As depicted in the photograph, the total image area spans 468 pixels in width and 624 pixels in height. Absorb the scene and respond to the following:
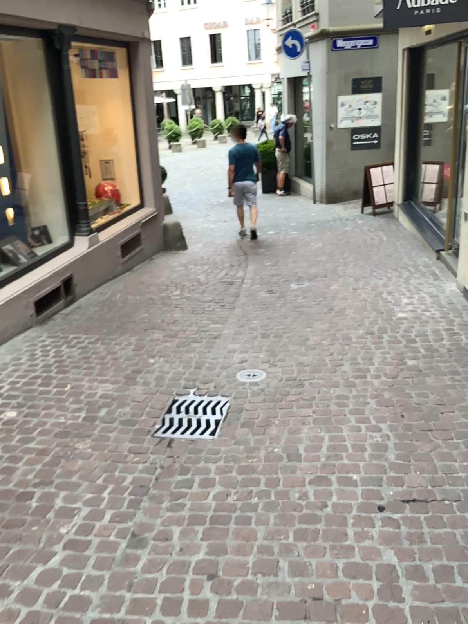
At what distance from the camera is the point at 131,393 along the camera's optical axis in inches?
161

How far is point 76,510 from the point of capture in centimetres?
280

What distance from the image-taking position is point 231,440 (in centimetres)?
343

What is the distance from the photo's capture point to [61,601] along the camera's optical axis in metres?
2.25

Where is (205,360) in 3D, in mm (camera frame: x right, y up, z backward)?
(-211, -359, -4609)

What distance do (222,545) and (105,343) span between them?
2.74 m

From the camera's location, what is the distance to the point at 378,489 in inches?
111

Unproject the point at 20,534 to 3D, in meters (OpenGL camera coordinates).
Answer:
(-0.90, -0.94, -2.63)

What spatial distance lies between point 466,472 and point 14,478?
216 cm

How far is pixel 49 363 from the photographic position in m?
4.56

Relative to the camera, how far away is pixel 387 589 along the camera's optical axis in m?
2.21

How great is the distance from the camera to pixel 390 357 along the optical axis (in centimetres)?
440

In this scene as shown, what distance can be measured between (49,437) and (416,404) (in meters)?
2.10

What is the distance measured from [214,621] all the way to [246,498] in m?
0.76

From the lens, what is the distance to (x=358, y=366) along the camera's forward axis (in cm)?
429

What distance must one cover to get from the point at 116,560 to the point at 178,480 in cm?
62

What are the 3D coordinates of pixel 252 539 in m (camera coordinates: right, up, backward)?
(0.07, -0.92, -2.54)
